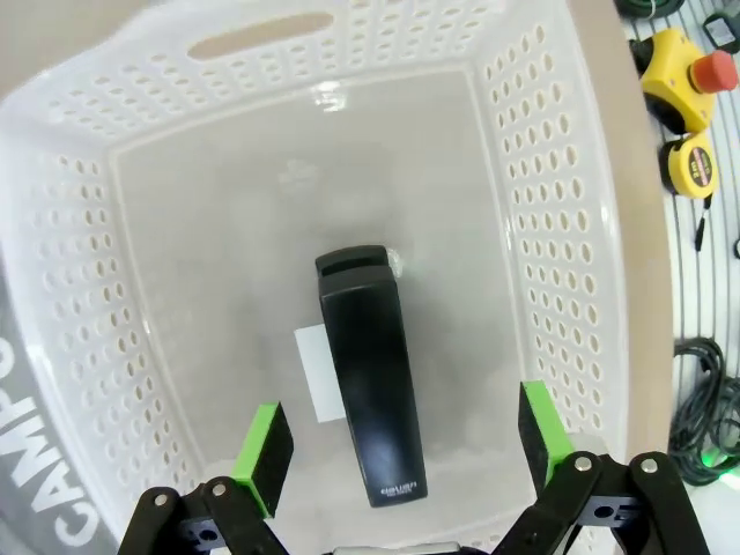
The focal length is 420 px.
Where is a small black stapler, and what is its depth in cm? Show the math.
Pixel: (370, 383)
Edges: (337, 382), (409, 369)
Span in the image = √((409 − 337)² + (382 − 369)²) = 73 px
True span ≈ 2.8 cm
Depth = focal length × true span ÷ span in the image = 420 × 2.8 ÷ 73 = 16.1 cm
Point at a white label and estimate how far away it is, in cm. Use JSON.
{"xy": [313, 375], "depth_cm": 20.1}
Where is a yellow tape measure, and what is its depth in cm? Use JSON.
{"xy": [694, 165], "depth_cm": 30.3}
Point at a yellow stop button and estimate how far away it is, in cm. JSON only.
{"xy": [682, 64], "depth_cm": 26.9}
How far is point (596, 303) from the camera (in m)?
0.145
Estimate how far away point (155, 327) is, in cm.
19.0
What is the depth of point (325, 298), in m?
0.151
